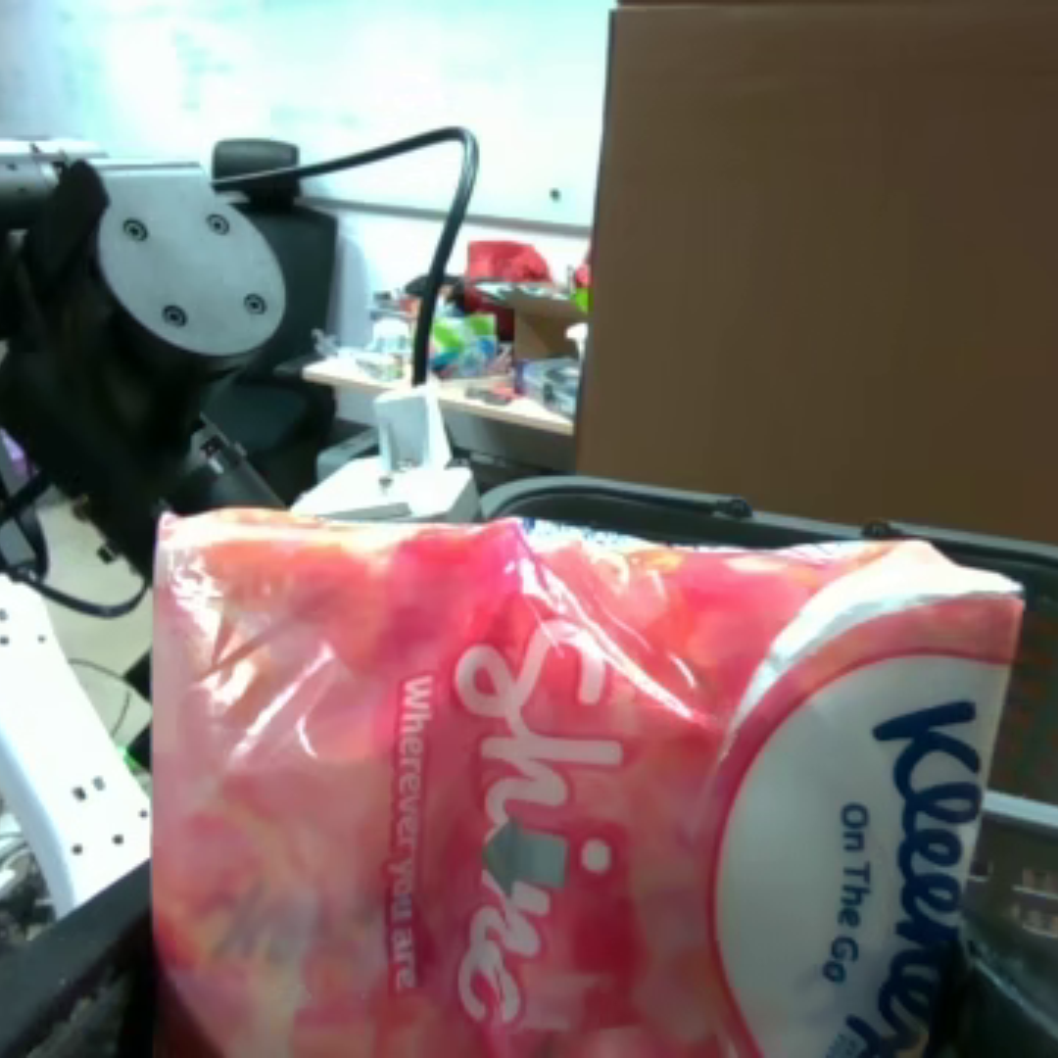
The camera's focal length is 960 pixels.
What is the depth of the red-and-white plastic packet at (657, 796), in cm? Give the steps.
True size ≈ 6.4 cm
Edge pixels: (156, 781), (978, 807)
Size in pixels = √((978 − 156)² + (807 − 781)²) = 822 px
Distance = focal length × true size ÷ size in pixels = 960 × 6.4 ÷ 822 = 7.5 cm
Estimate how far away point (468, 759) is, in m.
0.07
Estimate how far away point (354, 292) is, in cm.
277.8
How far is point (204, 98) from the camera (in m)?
2.89
